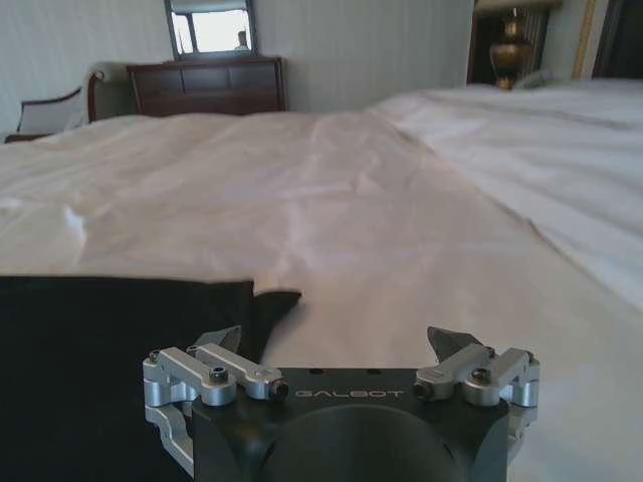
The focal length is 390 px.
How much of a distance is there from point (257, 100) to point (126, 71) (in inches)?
38.63

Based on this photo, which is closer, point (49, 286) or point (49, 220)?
point (49, 286)

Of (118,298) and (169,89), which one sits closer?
(118,298)

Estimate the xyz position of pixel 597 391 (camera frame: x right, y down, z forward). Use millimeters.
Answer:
(159, 83, 221)

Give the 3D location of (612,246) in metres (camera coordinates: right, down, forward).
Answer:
(0.225, 0.001, 0.298)

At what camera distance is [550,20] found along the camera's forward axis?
2.134 m

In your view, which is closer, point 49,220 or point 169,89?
point 49,220

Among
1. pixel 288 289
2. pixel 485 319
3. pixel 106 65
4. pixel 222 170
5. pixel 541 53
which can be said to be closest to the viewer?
pixel 485 319

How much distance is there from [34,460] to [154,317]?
0.373ft

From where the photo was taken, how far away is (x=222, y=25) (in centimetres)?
317.4

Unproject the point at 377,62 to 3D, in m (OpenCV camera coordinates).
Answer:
(0.505, -1.532, 3.299)

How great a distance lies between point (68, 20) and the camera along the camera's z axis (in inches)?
123.84

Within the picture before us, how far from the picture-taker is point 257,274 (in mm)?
382

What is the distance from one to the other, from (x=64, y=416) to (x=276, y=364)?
5.00 inches

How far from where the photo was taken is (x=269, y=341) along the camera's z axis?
292 millimetres

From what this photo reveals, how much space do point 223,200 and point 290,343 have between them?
361 millimetres

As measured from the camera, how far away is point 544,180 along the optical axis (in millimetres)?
426

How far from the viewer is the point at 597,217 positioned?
1.063 feet

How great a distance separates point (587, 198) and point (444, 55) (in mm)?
3393

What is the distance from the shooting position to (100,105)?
9.179 ft

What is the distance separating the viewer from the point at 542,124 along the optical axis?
1.739ft

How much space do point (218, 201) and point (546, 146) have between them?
0.445 meters

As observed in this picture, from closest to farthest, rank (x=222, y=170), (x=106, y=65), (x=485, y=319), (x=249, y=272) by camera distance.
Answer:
(x=485, y=319) < (x=249, y=272) < (x=222, y=170) < (x=106, y=65)
